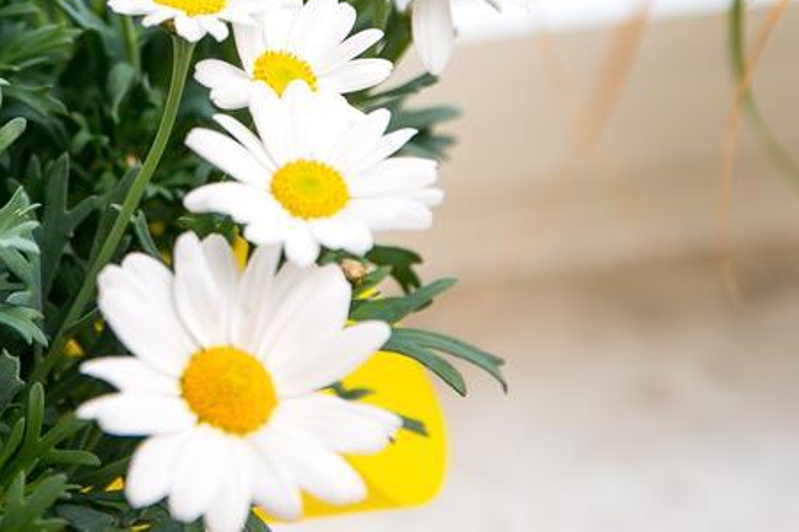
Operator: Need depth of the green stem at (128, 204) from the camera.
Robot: around 311 mm
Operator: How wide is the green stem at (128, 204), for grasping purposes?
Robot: around 2 mm
